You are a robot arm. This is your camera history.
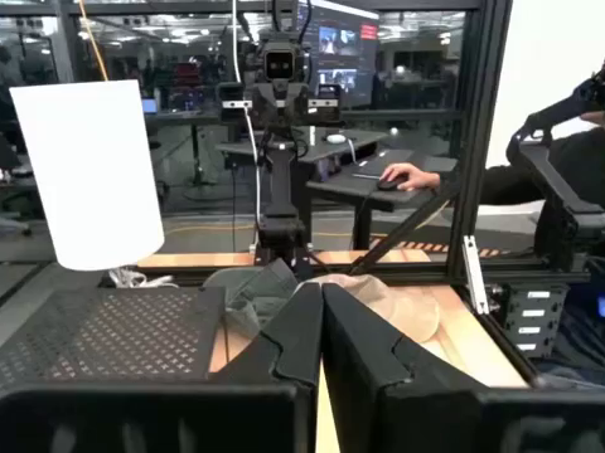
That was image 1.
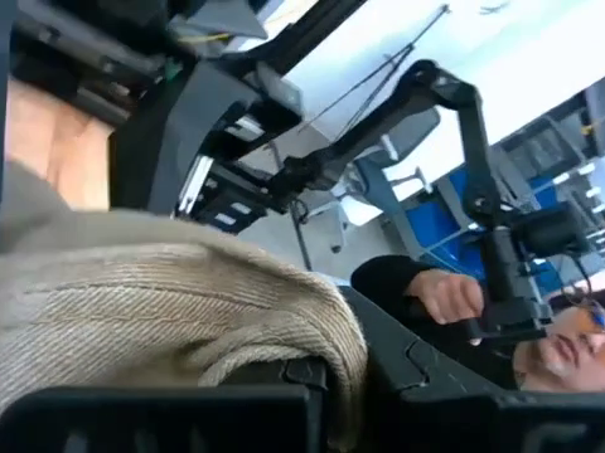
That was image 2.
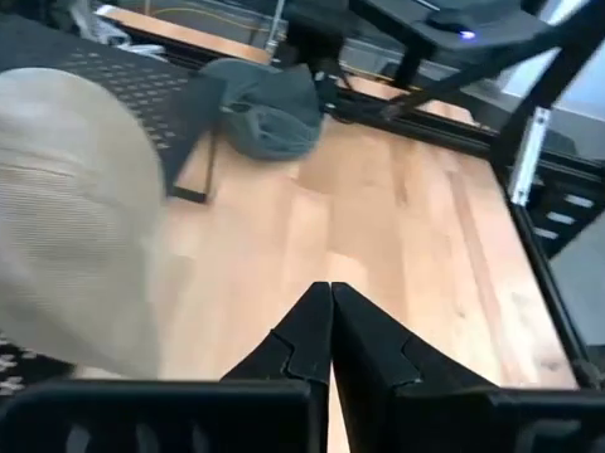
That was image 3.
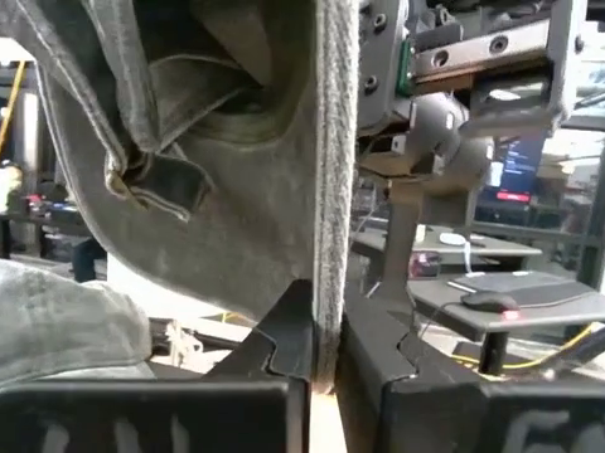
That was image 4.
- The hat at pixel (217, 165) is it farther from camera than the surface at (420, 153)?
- No
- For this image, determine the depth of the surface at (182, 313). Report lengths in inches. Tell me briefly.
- 16.2 inches, roughly.
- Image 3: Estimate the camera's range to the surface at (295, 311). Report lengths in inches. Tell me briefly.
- The camera is 3.4 inches from the surface at (295, 311).
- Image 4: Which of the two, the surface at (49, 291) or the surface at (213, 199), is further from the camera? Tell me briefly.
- It would be the surface at (49, 291).
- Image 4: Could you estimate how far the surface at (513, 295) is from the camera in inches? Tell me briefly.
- Estimated at 37.7 inches.
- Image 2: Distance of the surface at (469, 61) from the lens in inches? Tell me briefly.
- Maybe 124.2 inches.
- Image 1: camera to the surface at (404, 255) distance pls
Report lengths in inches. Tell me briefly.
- 37.5 inches or so.
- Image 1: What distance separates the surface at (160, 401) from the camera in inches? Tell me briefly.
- Its depth is about 1.3 inches.
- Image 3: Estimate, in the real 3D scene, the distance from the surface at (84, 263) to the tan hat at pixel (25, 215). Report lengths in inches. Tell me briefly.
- 0.9 inches
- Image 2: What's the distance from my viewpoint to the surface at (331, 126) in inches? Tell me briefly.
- The surface at (331, 126) sits about 155.0 inches away.
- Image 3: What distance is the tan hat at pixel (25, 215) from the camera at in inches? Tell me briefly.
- Roughly 4.9 inches.
